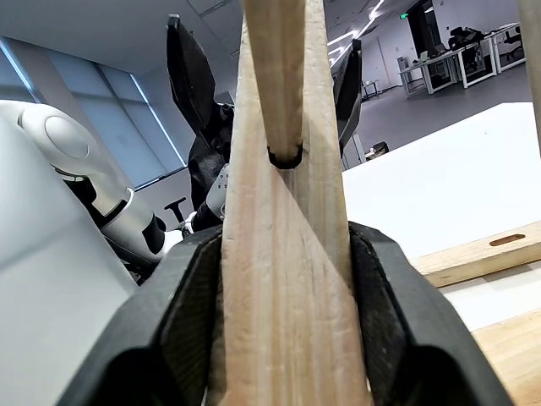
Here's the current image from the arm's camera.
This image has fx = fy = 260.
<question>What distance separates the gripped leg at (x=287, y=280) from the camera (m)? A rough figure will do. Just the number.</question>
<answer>0.08</answer>
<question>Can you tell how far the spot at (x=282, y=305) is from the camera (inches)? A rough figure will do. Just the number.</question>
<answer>3</answer>
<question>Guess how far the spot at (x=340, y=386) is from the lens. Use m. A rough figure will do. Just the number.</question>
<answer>0.07</answer>
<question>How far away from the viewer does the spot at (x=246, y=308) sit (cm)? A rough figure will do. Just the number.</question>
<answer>8</answer>
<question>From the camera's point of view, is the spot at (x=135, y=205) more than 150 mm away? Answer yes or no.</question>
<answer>yes</answer>
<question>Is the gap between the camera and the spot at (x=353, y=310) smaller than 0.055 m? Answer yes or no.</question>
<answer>no</answer>
